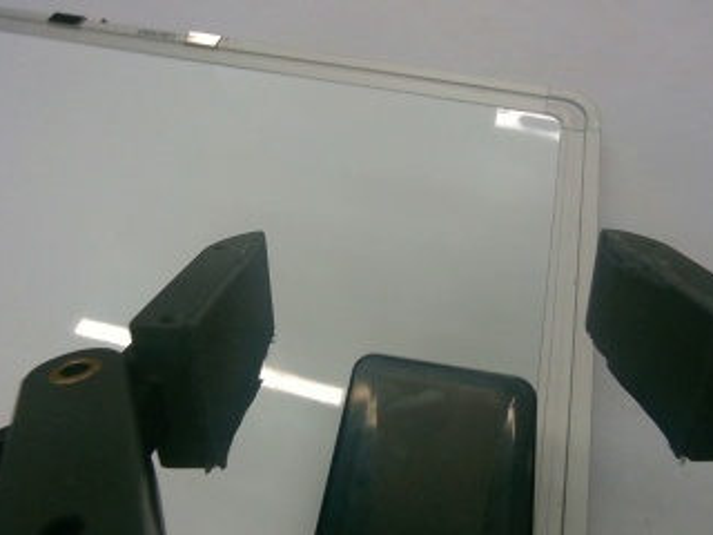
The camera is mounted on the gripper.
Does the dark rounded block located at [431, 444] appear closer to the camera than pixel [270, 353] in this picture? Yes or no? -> Yes.
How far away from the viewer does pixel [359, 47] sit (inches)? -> Approx. 10.4 in.
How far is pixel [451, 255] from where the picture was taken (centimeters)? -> Approx. 18.5 cm.
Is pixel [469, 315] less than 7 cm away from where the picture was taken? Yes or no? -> No.
